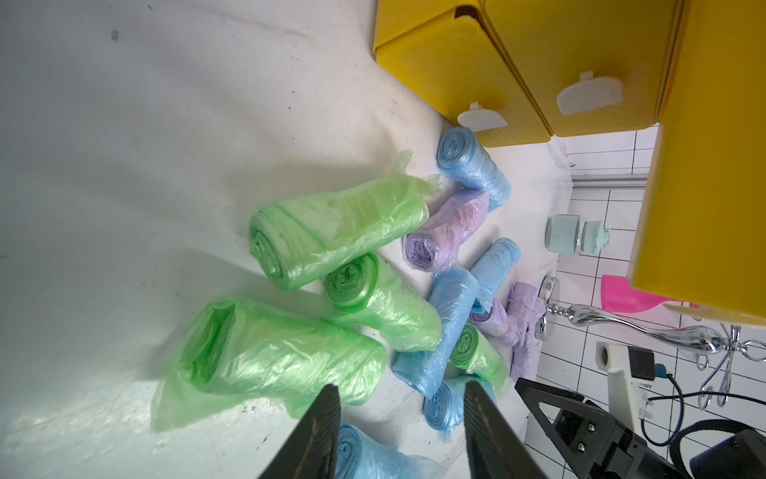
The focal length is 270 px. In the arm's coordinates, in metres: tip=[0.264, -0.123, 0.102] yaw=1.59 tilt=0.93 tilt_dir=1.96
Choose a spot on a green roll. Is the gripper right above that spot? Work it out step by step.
Green roll: pixel (269, 357)
Going straight down, the gripper lands at: (302, 338)
Offset right in the picture: about -0.018 m
Offset up in the picture: about -0.001 m
Picture right, in the arm's axes = (cos(yaw), sin(yaw)) = (cos(1.59), sin(1.59)) = (-0.019, 1.000)
Picture up, in the arm's axes = (-sin(yaw), cos(yaw)) = (-1.000, -0.019)
Move = offset right * picture right + offset up * picture up = -0.018 * (-0.019, 1.000) + (-0.001) * (-1.000, -0.019) = (0.001, -0.018) m
Goal = tip + move = (0.264, -0.123) + (0.001, -0.018) = (0.265, -0.141) m
Distance to move = sqrt(0.001^2 + (-0.018)^2) = 0.018 m
Lined up (within 0.02 m)? 0.018 < 0.02, so yes
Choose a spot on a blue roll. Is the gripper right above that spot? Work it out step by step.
Blue roll: pixel (365, 456)
Going straight down, the gripper lands at: (302, 338)
Offset right in the picture: about 0.036 m
Offset up in the picture: about -0.092 m
Picture right, in the arm's axes = (cos(yaw), sin(yaw)) = (cos(1.59), sin(1.59)) = (-0.019, 1.000)
Picture up, in the arm's axes = (-sin(yaw), cos(yaw)) = (-1.000, -0.019)
Move = offset right * picture right + offset up * picture up = 0.036 * (-0.019, 1.000) + (-0.092) * (-1.000, -0.019) = (0.091, 0.038) m
Goal = tip + move = (0.264, -0.123) + (0.091, 0.038) = (0.355, -0.085) m
Distance to move = sqrt(0.091^2 + 0.038^2) = 0.099 m
Lined up (within 0.02 m)? 0.099 >= 0.02, so no
